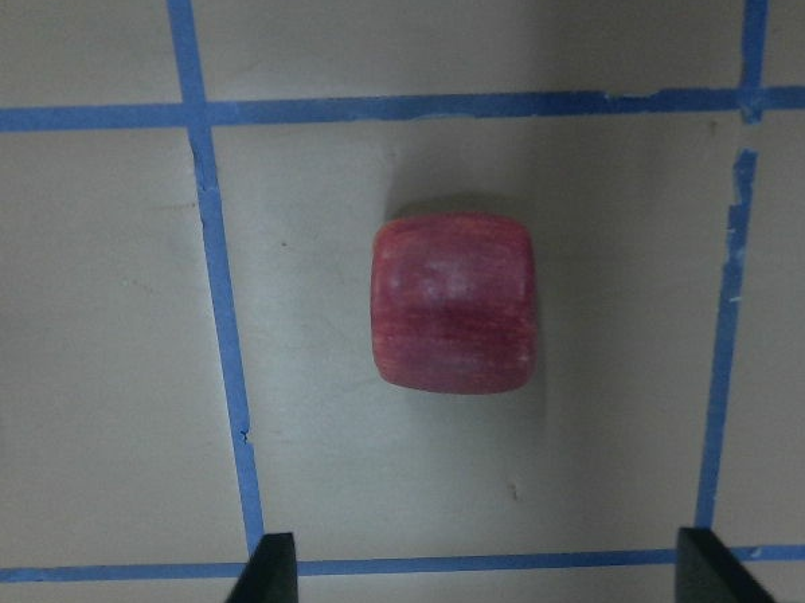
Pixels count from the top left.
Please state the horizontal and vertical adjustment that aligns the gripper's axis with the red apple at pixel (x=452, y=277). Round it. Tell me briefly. Shift 1 cm left and 7 cm up.
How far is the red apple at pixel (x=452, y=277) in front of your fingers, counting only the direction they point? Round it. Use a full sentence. The approach-axis offset between the TCP and the red apple at pixel (x=452, y=277) is 8 cm.
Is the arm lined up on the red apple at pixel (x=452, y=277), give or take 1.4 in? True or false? false
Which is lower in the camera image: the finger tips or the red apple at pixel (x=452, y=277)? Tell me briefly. The finger tips are lower in the camera image.
